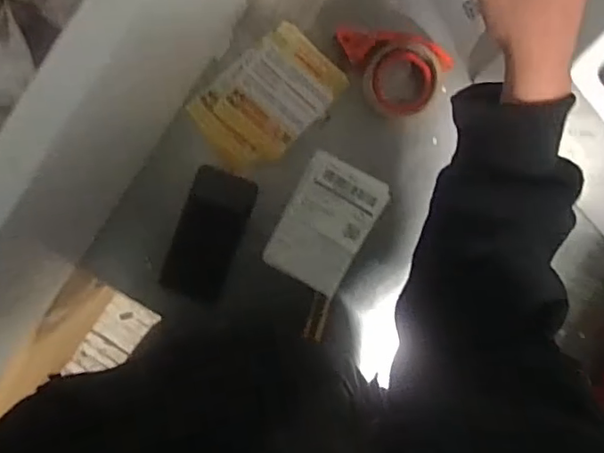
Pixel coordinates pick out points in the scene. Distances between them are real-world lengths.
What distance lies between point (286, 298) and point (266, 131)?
0.694 feet

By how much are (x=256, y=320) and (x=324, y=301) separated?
89 mm

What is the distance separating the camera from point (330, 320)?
0.705m

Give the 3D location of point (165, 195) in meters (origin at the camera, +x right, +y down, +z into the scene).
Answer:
(-0.167, -0.038, 0.687)

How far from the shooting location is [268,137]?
69.3 cm

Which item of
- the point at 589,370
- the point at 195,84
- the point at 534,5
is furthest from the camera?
the point at 589,370

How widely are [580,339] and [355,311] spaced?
1.042 ft

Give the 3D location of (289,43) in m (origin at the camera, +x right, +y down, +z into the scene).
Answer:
(-0.014, -0.222, 0.672)

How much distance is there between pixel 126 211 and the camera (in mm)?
683

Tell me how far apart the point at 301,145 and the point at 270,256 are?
146 millimetres

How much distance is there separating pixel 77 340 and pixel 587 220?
1.338 meters

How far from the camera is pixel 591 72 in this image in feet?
1.535

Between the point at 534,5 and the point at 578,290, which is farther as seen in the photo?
the point at 578,290

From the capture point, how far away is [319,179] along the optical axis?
27.58 inches

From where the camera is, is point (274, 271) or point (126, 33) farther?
point (274, 271)

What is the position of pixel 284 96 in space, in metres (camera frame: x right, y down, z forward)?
(-0.021, -0.160, 0.684)

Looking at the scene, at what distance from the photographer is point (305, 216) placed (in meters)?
0.706

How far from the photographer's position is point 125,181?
2.190 ft

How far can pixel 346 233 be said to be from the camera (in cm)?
70.4

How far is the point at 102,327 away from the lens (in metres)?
1.581

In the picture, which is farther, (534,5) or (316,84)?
(316,84)

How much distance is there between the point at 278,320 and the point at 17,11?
432 mm

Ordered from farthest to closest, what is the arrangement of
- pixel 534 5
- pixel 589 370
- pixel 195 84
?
pixel 589 370 → pixel 195 84 → pixel 534 5
